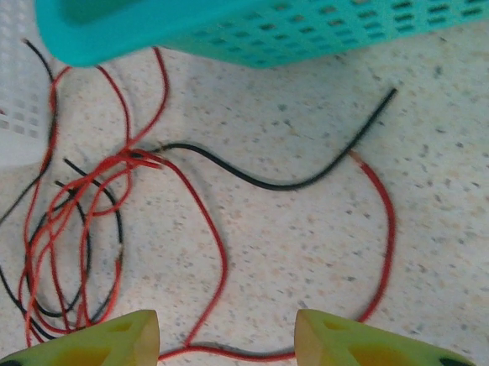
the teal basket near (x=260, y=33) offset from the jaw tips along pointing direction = 0.071 m
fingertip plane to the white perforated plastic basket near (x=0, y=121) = 0.173 m
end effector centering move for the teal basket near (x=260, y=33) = Right 0.013 m; up 0.075 m
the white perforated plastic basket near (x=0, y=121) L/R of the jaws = Left
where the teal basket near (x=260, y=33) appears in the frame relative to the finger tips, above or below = Above
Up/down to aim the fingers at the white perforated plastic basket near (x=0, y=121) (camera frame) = Up
